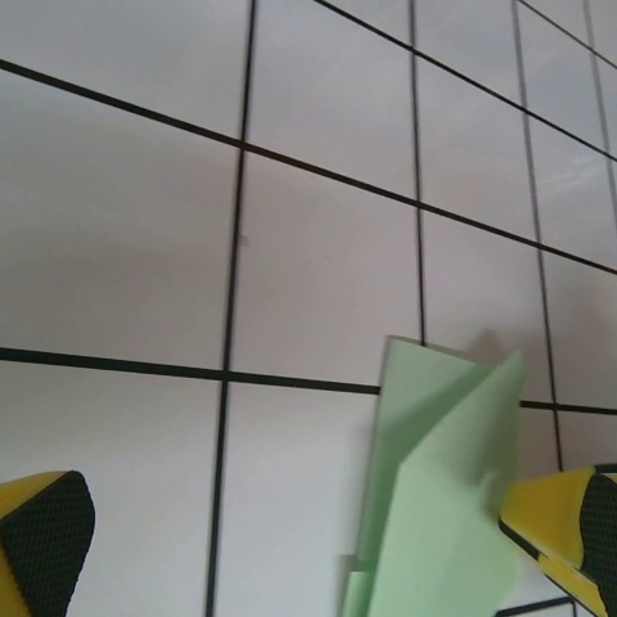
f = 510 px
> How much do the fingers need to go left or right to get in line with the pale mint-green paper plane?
1.7 inches to the right
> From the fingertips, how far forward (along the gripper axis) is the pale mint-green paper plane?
~3.1 inches
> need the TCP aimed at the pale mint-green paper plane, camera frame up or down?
Down
